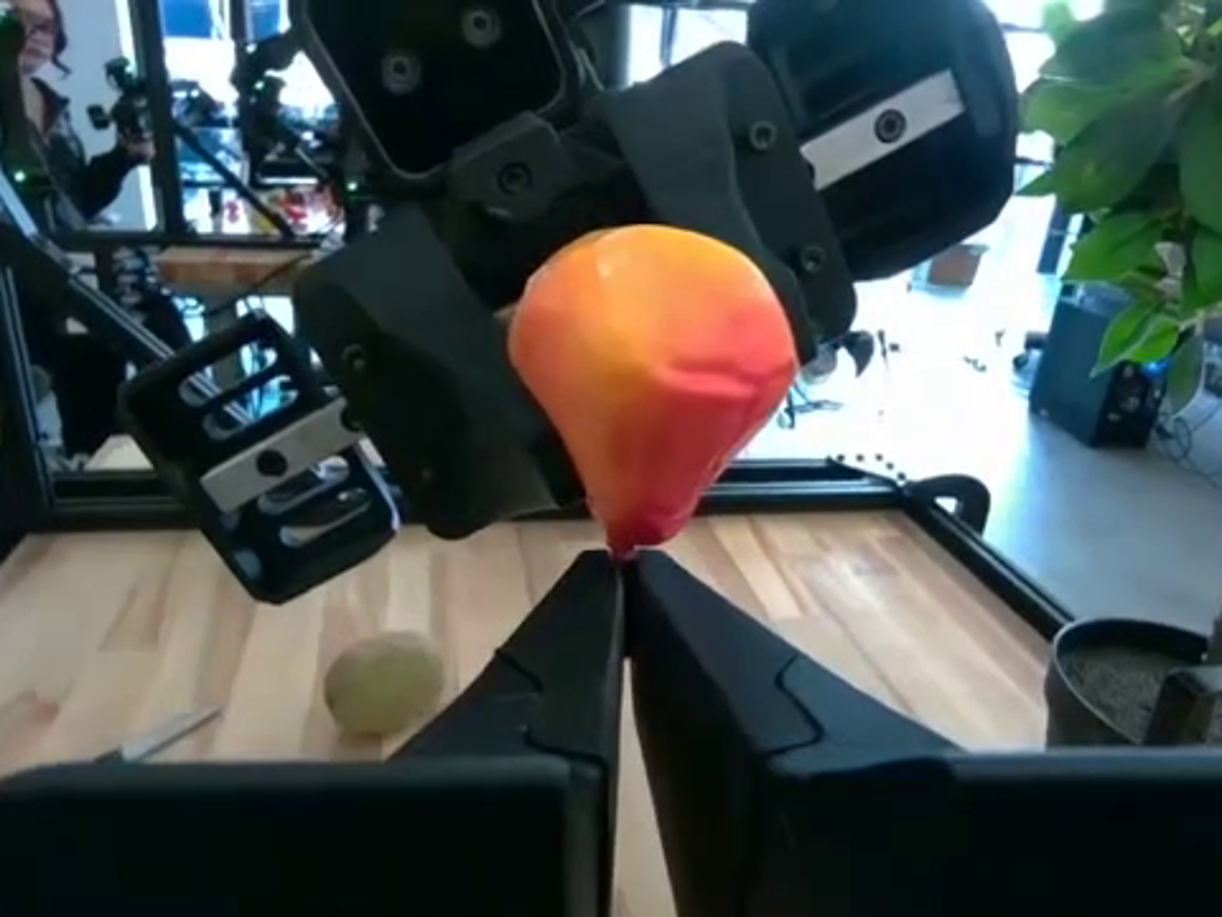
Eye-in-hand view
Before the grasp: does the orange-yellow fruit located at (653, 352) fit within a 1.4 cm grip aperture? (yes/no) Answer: no
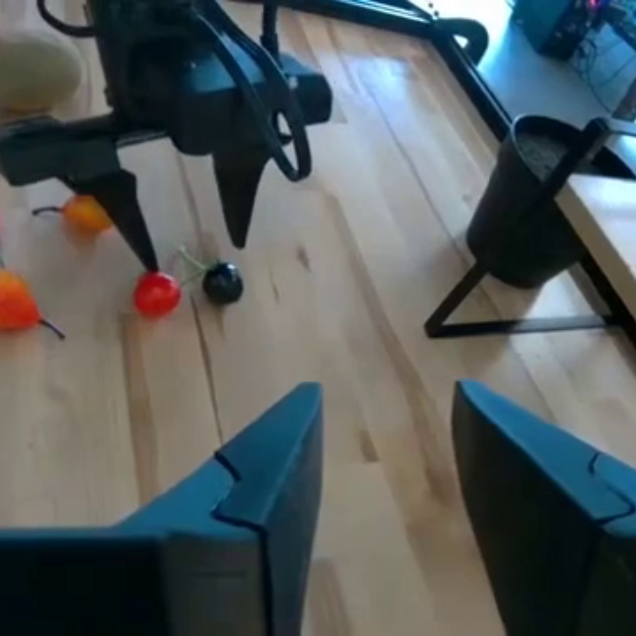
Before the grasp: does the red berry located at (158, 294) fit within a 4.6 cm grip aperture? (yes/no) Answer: yes
